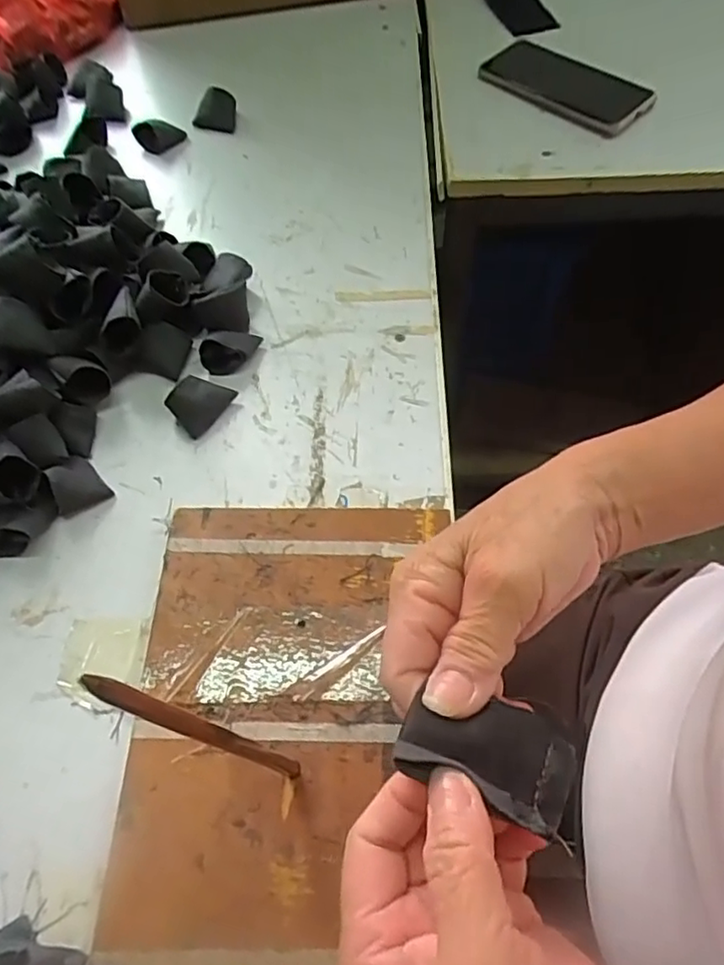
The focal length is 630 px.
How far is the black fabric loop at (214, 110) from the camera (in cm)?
60.8
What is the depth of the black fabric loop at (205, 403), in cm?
44.3
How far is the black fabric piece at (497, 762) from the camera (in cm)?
20.7
